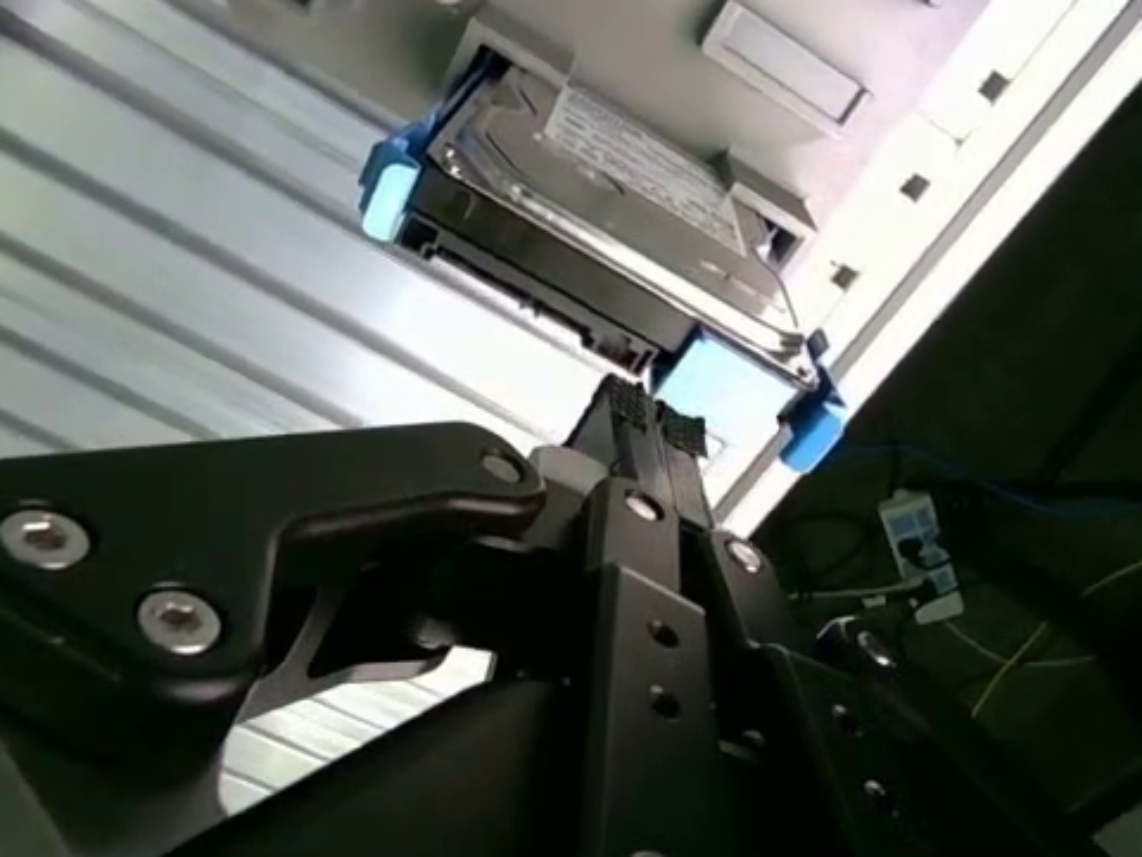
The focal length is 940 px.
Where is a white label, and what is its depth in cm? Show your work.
Position in the image: (585, 129)
Edges: (553, 108), (740, 225)
Apparent size = sqrt((740 - 553)**2 + (225 - 108)**2) = 221 px
Real size ~ 6.2 cm
Depth = focal length * real size / apparent size = 940 * 6.2 / 221 = 26.4 cm
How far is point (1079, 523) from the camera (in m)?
1.340
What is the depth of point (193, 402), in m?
0.397
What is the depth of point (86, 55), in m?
0.324
